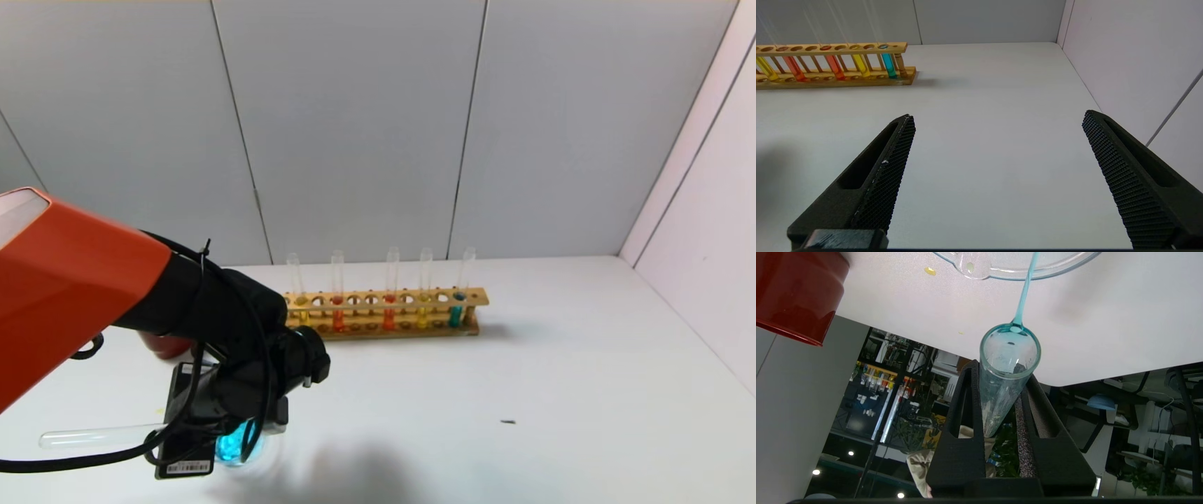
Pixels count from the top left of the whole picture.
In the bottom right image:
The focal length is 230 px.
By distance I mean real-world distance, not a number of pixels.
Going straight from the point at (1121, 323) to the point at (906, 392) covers 2.1 m.
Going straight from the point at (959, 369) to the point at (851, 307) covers 2.2 m.
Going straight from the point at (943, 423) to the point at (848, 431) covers 2.4 m.
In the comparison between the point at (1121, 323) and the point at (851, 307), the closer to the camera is the point at (1121, 323).
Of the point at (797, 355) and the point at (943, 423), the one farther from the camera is the point at (943, 423).
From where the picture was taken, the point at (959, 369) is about 2.6 m away.
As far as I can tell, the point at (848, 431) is 4.1 m from the camera.
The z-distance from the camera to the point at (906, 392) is 2.1 m.
